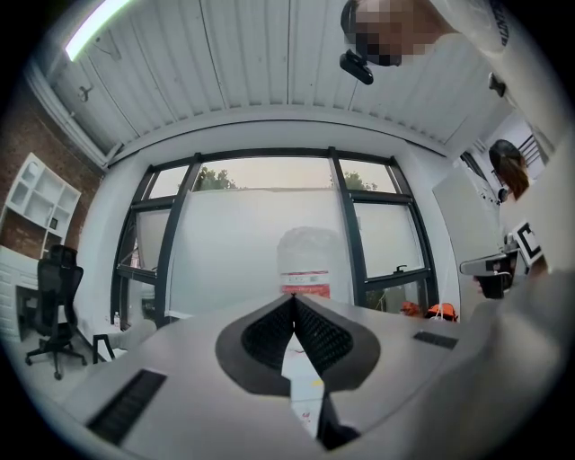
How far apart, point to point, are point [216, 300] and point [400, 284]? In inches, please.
~61.9in
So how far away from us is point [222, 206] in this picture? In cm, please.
~124.3cm
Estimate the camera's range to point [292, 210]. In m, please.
~1.233m
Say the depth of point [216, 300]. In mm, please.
~941mm
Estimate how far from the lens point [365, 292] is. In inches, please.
~35.9in
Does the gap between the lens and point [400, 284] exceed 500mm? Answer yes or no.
yes
